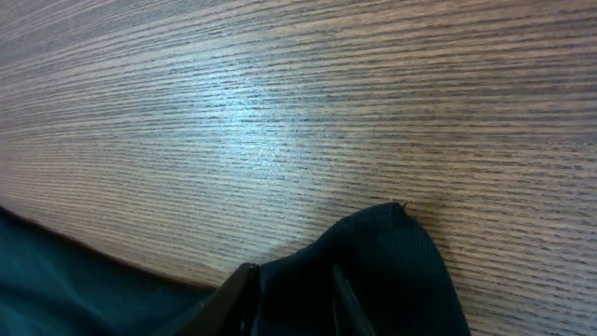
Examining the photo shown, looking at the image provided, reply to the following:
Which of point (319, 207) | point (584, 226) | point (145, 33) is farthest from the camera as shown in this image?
point (145, 33)

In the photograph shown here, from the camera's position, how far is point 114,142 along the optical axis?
6.05 inches

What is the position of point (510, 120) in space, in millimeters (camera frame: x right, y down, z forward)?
(57, -12, 79)

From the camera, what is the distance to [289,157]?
0.358 feet

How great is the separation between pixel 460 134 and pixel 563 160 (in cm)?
2.4

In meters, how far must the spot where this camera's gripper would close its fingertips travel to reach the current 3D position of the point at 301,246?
0.02

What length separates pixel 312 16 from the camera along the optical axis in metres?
0.10

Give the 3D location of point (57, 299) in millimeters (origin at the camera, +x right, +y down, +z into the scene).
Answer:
(-147, 81, 185)

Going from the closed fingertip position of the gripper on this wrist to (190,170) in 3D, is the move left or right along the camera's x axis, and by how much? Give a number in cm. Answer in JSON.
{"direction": "left", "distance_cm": 4.5}

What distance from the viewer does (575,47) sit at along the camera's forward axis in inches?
2.83

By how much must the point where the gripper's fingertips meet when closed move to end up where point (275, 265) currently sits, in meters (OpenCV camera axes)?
(-0.007, 0.001, 0.016)

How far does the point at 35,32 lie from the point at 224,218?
170mm

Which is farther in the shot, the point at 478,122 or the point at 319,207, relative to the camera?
the point at 319,207

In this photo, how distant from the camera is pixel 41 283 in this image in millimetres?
191

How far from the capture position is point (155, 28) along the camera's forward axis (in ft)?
0.44

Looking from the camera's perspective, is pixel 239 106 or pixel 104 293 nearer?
pixel 239 106

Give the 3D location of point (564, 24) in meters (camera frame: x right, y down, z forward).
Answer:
(0.065, -0.034, 0.072)

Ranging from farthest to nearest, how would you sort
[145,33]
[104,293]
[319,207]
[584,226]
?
[104,293] → [145,33] → [319,207] → [584,226]

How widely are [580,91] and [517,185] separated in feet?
0.09

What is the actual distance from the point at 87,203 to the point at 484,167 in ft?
0.63

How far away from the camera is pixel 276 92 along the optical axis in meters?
0.11

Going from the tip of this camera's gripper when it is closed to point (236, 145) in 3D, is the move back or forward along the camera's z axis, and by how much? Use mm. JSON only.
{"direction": "forward", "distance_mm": 24}

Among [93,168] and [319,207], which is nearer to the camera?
[319,207]

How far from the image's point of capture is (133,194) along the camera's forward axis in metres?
0.15

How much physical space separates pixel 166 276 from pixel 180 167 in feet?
0.18

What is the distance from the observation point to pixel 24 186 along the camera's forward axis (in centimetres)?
20.1

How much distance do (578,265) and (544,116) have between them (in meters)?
0.04
